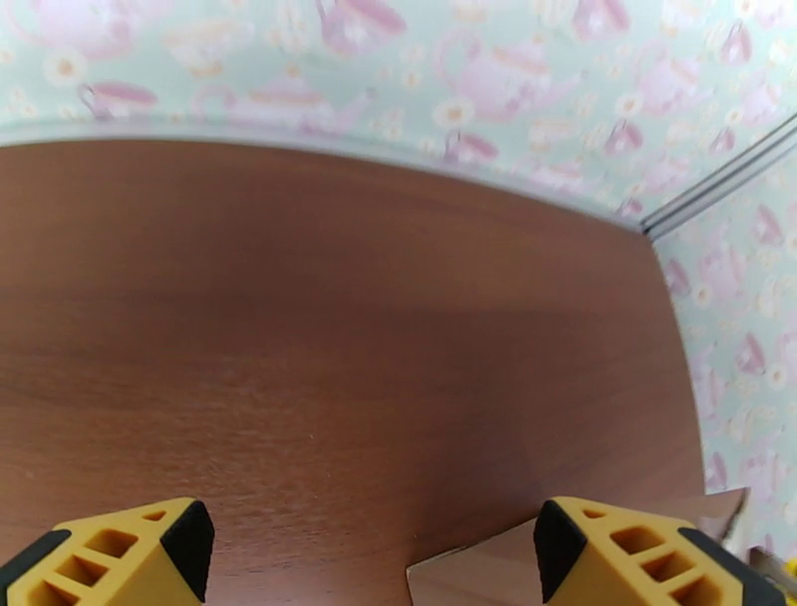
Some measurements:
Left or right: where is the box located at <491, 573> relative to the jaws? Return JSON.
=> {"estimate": "right"}
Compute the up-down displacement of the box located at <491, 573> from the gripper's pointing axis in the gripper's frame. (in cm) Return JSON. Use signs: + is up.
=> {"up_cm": -18.2}
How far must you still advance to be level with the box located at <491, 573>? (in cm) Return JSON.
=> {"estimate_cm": 7.0}
